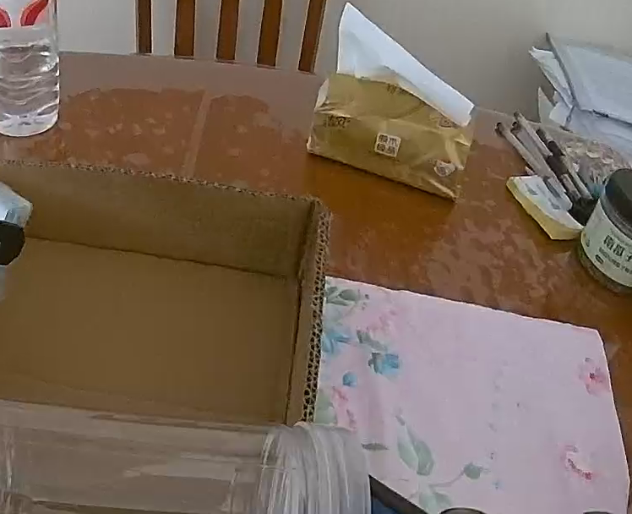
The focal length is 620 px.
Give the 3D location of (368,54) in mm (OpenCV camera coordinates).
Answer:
(47, -160, 485)

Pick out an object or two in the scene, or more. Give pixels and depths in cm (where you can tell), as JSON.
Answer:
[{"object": "pink cloth", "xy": [476, 375], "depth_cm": 38.8}, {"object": "gold tissue pack", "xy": [393, 139], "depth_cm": 50.1}, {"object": "water bottle", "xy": [18, 20]}, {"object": "clear lidless plastic jar", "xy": [155, 511]}]

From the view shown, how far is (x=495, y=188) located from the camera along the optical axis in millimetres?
558

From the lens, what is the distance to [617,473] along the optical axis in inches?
13.85

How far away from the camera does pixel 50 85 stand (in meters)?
0.480

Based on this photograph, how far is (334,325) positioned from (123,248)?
142mm

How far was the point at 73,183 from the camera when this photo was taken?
359mm

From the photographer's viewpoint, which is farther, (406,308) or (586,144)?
(586,144)

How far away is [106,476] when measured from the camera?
11.1cm

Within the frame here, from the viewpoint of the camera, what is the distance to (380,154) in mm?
511

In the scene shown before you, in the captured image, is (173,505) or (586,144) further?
(586,144)

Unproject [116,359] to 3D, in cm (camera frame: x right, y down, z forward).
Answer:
(-10.9, 5.6, 32.9)

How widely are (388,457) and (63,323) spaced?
199 millimetres

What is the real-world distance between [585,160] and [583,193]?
7.2 cm

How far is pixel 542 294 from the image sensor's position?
46.4 centimetres

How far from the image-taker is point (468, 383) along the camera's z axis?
382mm

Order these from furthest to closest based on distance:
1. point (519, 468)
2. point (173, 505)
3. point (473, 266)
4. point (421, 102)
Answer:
point (421, 102) → point (473, 266) → point (519, 468) → point (173, 505)

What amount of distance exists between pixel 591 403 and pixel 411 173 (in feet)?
0.756
